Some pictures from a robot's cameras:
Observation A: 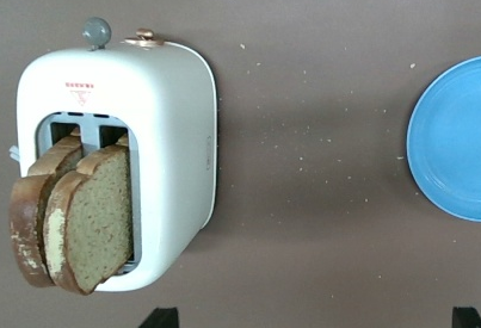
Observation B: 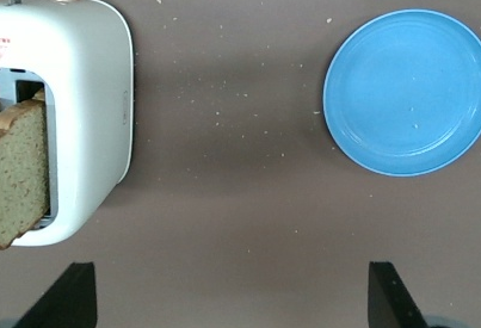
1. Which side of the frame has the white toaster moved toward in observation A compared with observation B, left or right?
right
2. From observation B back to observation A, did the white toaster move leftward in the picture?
no
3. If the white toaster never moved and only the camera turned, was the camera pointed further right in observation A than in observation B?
no
